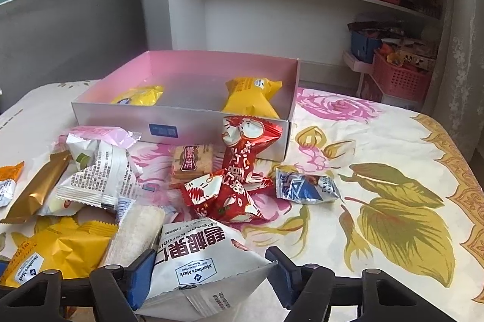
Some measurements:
Find a white pecan kernel packet and give the pixel. x=208, y=261
What depth does the camera see the pink-lined box at x=112, y=113 at? Report lengths in inches. Round it. Digits only. 12
At which pixel can you see a blue-white packet, and how far away, in inches? x=306, y=185, 9 inches
